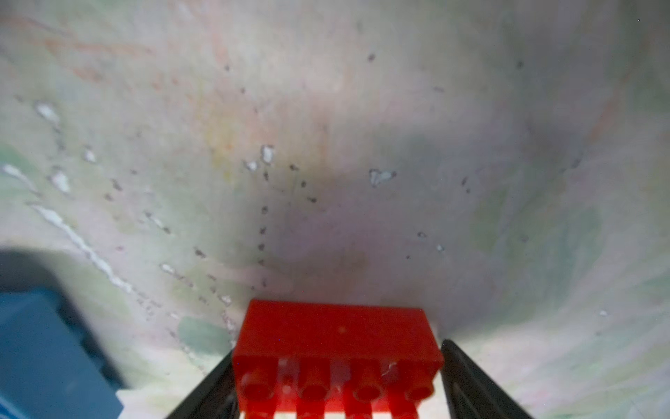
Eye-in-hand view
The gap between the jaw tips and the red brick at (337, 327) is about 2.3 cm.
